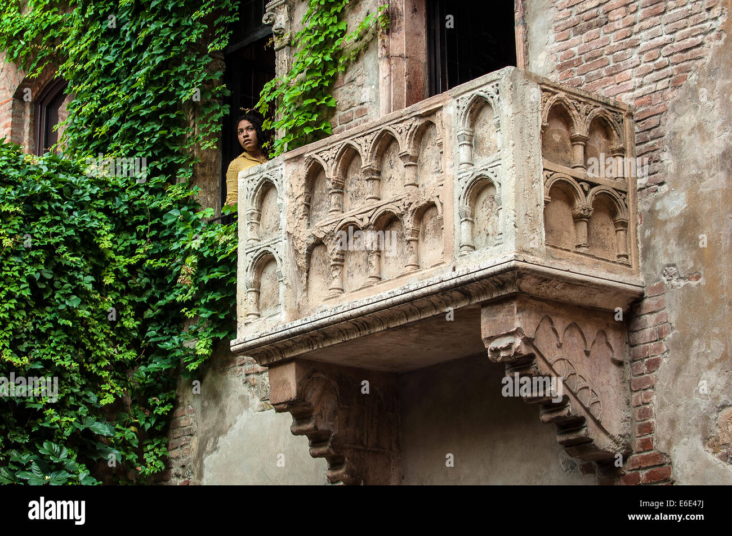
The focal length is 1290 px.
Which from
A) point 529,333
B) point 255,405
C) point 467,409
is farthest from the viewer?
point 255,405

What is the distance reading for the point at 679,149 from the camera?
769cm

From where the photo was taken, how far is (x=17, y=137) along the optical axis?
561 inches

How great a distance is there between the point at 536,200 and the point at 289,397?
2317mm

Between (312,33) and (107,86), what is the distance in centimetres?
289

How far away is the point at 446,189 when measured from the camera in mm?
7711

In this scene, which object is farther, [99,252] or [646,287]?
[99,252]

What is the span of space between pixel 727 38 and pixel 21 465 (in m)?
5.92

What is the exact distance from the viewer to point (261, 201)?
898 cm

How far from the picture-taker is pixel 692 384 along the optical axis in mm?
7375

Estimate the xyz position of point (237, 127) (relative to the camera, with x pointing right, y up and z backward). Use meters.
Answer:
(-1.14, 1.25, -11.47)

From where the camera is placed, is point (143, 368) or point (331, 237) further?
point (143, 368)

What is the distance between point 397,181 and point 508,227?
3.75ft

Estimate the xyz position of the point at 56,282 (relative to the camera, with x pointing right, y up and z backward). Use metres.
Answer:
(-2.48, -0.11, -10.37)

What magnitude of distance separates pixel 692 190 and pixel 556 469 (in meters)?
1.90

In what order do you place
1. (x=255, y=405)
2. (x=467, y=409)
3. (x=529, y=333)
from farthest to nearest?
(x=255, y=405)
(x=467, y=409)
(x=529, y=333)

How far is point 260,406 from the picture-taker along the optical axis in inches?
399

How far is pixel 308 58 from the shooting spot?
10.0m

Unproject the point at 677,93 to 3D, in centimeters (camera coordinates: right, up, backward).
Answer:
(187, 105, -776)

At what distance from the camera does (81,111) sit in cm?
1233

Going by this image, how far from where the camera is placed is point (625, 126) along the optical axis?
7918mm

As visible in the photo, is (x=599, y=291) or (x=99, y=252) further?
(x=99, y=252)

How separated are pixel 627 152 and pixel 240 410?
399 centimetres
